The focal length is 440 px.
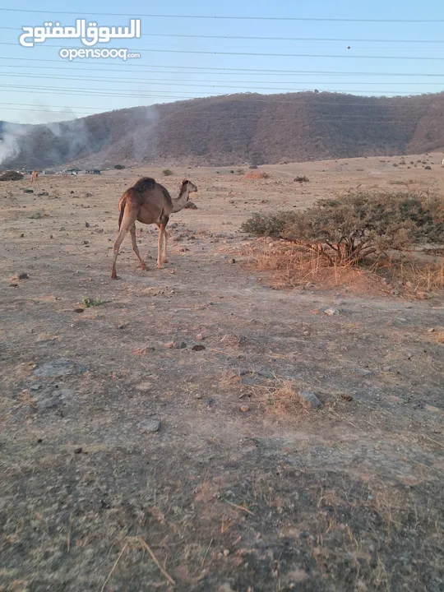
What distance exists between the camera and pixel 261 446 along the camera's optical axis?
10.7ft

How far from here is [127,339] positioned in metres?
5.24

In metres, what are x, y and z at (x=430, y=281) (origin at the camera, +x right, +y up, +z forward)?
(3.52, 0.24, 7.50)

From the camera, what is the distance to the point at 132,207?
28.4 feet

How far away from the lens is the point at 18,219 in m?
15.9

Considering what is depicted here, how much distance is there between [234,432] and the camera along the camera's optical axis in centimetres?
344

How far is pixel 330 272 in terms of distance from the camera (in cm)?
825

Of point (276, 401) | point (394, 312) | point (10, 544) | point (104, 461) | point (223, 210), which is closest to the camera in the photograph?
point (10, 544)

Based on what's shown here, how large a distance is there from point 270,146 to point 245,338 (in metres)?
78.8

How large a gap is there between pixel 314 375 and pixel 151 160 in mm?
74539

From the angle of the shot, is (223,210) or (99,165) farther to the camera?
(99,165)

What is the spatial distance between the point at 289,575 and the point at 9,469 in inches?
75.8

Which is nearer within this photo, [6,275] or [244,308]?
[244,308]

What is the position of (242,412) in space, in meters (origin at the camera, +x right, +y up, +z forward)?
(0.17, -0.98, 3.73)

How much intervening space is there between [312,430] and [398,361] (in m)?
1.79

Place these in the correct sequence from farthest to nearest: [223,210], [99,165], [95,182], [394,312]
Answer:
1. [99,165]
2. [95,182]
3. [223,210]
4. [394,312]

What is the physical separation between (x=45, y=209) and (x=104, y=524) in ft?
58.5

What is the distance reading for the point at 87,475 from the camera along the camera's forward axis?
9.59 feet

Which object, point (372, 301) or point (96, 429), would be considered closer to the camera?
point (96, 429)

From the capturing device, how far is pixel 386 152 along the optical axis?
77812 mm

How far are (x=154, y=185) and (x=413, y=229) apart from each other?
5.13 meters

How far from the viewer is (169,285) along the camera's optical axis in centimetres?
776

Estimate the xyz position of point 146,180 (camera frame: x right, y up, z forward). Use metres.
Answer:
(-1.54, 2.37, 9.11)
